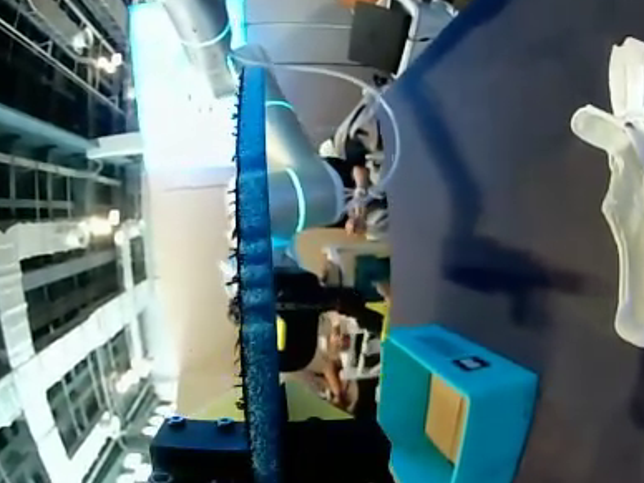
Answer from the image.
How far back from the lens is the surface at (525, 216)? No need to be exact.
0.5 m

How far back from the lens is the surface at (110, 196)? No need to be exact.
5.9 m

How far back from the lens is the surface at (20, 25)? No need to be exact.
3.0 m

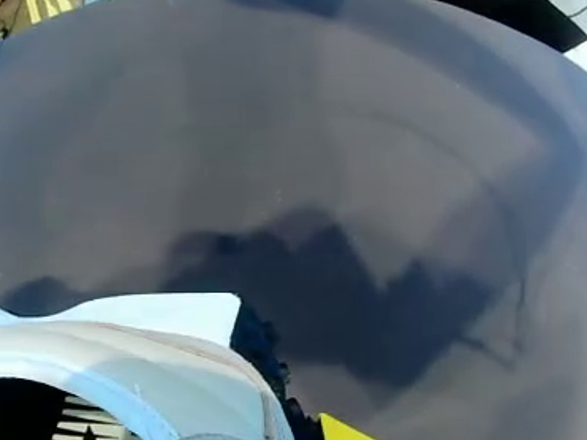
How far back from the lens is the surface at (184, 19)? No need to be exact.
0.3 m

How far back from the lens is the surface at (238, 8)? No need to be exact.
0.3 m

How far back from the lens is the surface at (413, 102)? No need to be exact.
0.3 m

